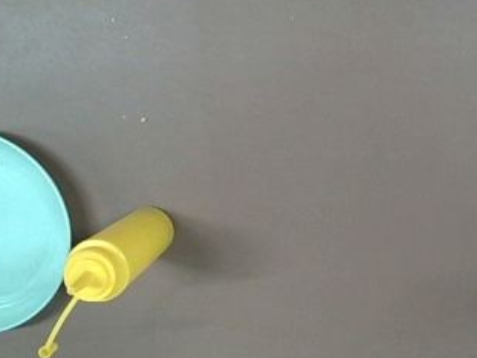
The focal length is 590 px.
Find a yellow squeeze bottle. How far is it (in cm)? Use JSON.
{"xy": [104, 263], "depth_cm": 42.2}
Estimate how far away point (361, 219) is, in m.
0.56
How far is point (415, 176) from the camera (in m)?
0.55
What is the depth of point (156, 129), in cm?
55.5
